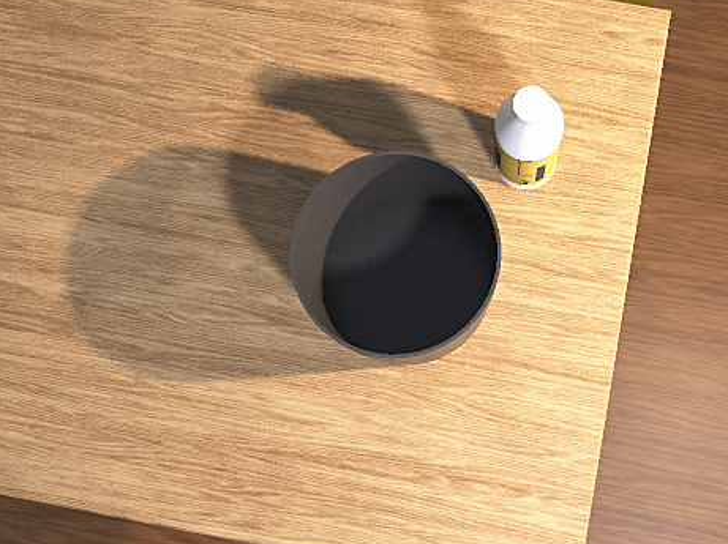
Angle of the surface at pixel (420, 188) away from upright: 4°
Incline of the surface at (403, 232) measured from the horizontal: 0°
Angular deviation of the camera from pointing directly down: 12°
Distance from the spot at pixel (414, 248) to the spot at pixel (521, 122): 195 mm
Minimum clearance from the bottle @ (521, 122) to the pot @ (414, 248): 45 mm
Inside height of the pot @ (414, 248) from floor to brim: 124 mm
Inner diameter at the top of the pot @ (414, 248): 168 mm
